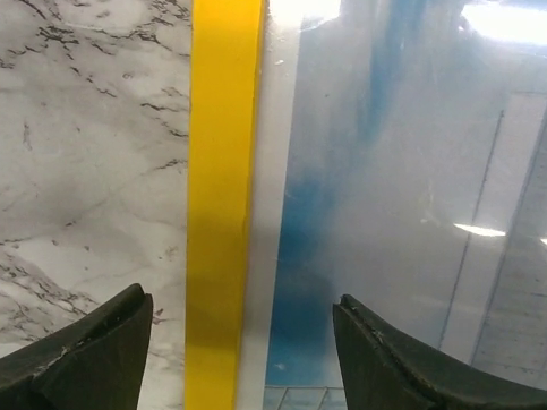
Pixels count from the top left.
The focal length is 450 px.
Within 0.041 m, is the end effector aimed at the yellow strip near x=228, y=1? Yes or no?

No.

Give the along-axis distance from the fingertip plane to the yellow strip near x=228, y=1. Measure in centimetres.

5.1

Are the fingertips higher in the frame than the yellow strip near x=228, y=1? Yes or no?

No.

